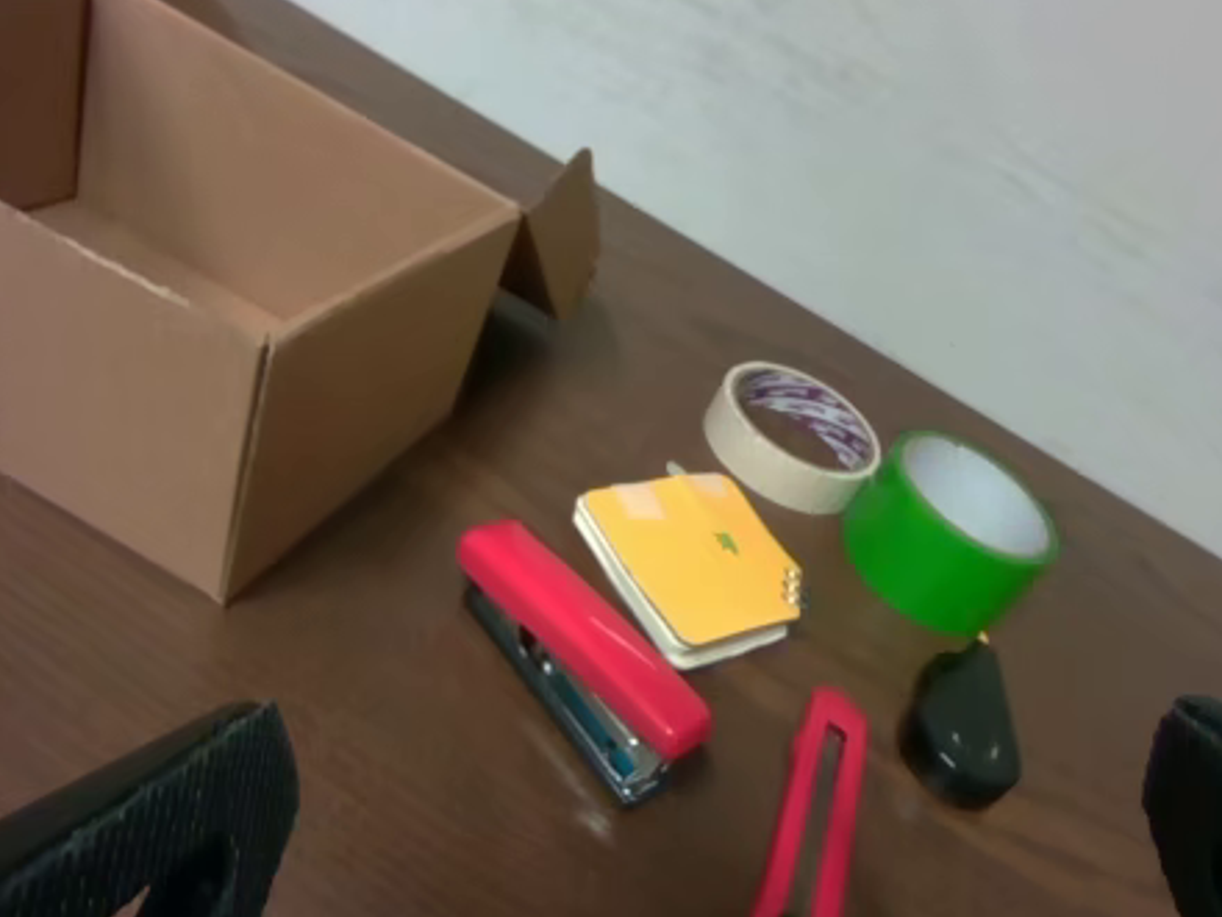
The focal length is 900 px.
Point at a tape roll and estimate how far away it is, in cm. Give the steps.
Pixel: (953, 571)
Endpoints: (874, 481), (1020, 591)
Size in the image = √((1020 - 874)² + (591 - 481)²) = 183 px
Real size ≈ 8.0 cm
Distance = focal length · real size / size in the image = 900 · 8.0 / 183 = 39.3 cm
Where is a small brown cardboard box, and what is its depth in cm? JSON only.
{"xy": [243, 279], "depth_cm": 37.9}
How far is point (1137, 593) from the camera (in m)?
0.52
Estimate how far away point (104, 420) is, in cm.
24.4
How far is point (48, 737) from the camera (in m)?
0.22
